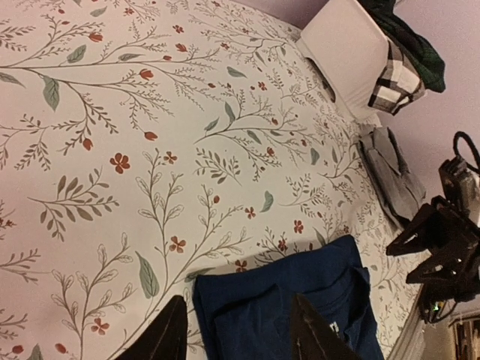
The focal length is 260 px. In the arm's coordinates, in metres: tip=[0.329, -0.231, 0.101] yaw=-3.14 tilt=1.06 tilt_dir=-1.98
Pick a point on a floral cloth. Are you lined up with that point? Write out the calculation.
Floral cloth: at (175, 148)
Where the gripper would land if it went straight down: (159, 299)
Gap right in the picture: about 0.000 m
Gap up in the picture: about 0.130 m
Picture right, in the arm's axes = (cos(yaw), sin(yaw)) = (cos(-3.14), sin(-3.14)) = (-1.000, -0.002)
Picture up, in the arm's axes = (-sin(yaw), cos(yaw)) = (0.002, -1.000)
Move = gap right * picture right + gap up * picture up = 0.000 * (-1.000, -0.002) + 0.130 * (0.002, -1.000) = (0.000, -0.130) m
Target = tip + move = (0.329, -0.231) + (0.000, -0.130) = (0.329, -0.361) m
Distance to move = sqrt(0.000^2 + (-0.130)^2) = 0.130 m
Lined up (within 0.02 m)? 0.130 >= 0.02, so no
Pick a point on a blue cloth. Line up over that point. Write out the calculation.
Blue cloth: at (242, 307)
Where the gripper would land if it went straight down: (159, 299)
Gap right in the picture: about 0.059 m
Gap up in the picture: about -0.003 m
Picture right, in the arm's axes = (cos(yaw), sin(yaw)) = (cos(-3.14), sin(-3.14)) = (-1.000, -0.002)
Picture up, in the arm's axes = (-sin(yaw), cos(yaw)) = (0.002, -1.000)
Move = gap right * picture right + gap up * picture up = 0.059 * (-1.000, -0.002) + (-0.003) * (0.002, -1.000) = (-0.059, 0.003) m
Target = tip + move = (0.329, -0.231) + (-0.059, 0.003) = (0.270, -0.228) m
Distance to move = sqrt((-0.059)^2 + 0.003^2) = 0.059 m
Already lined up (within 0.02 m)? 0.059 >= 0.02, so no
